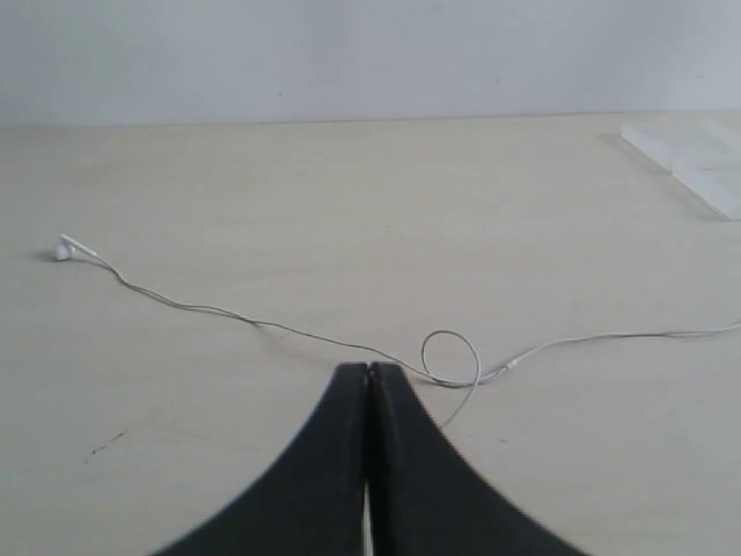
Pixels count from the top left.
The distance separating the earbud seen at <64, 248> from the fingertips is 16 in.
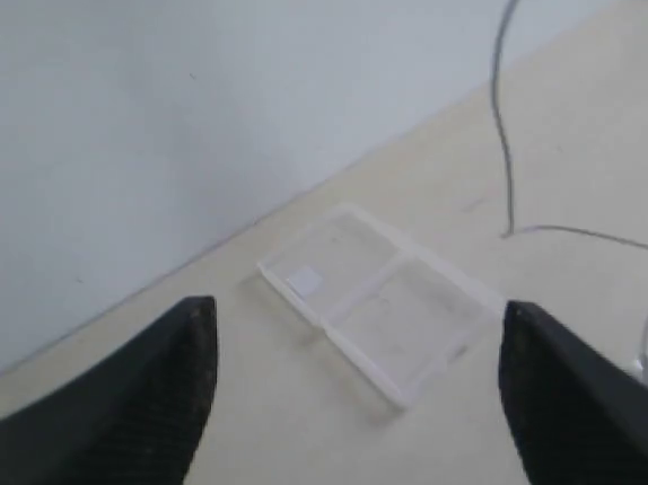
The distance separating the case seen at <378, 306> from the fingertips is 14 in.
